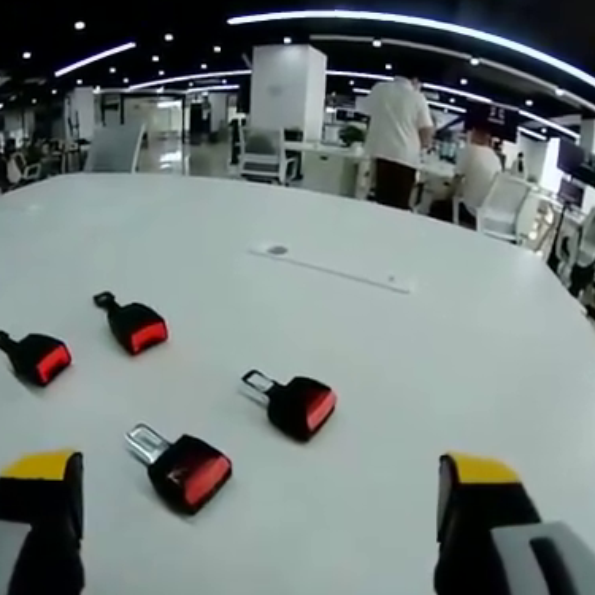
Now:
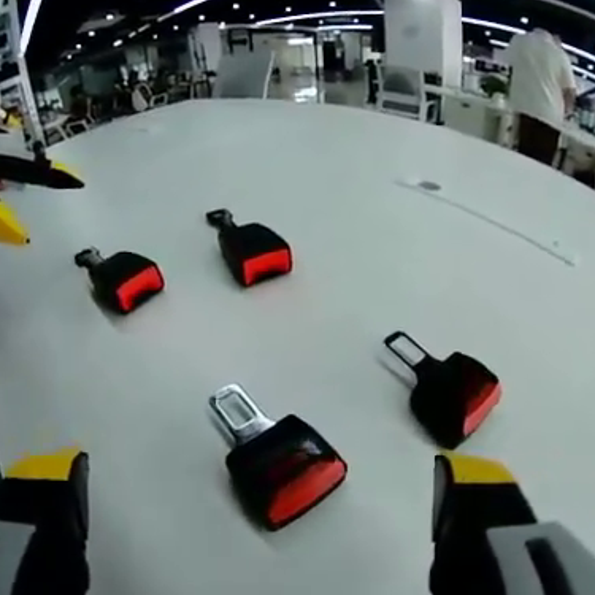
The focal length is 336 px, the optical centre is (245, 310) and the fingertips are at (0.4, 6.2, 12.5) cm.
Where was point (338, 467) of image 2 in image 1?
[223, 460]
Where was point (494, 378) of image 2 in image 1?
[327, 388]
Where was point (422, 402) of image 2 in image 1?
[276, 414]
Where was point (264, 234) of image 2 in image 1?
[143, 311]
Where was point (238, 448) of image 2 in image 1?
[154, 462]
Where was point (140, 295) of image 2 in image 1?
[54, 369]
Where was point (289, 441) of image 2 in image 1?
[186, 449]
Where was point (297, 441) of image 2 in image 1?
[191, 448]
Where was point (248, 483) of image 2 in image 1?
[164, 480]
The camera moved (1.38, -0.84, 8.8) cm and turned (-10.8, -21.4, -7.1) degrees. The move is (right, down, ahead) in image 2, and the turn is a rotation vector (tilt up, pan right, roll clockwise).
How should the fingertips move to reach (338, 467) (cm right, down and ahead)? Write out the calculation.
Same point in image 1: (223, 460)
Lens distortion: significant, but it mostly cancels in the depth
With the camera's turn undone = (223, 460) rotated by (10.8, 21.4, 7.1) degrees = (335, 397)
Shift in y = 397 − 467 = -70 px
Pixels from centre = 397 − 310 = 87 px
Depth = (focal length × move down − pixels from centre × move ahead) / shift = (336 × (-0.84) − 87 × 8.8) / (-70) = (-282.24 − 765.6) / (-70) = -1047.84 / (-70) = 15.0 cm
Right of the camera ≈ 4.6 cm
Down from the camera ≈ 7.8 cm
From the fingertips = (right, down, depth) − fingertips = (4.6, 7.8, 15.0) − (0.4, 6.2, 12.5) = (4.2, 1.6, 2.5) cm
Would the fingertips close on that exact spot? no
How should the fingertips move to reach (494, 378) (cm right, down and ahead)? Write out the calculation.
Same point in image 1: (327, 388)
Lens distortion: too large to triangulate
Estimated depth ≈ 16.2 cm
Right of the camera ≈ 15.3 cm
Down from the camera ≈ 4.2 cm
From the fingertips = (right, down, depth) − fingertips = (15.3, 4.2, 16.2) − (0.4, 6.2, 12.5) = (14.9, -2.0, 3.7) cm
Would the fingertips close on that exact spot? no
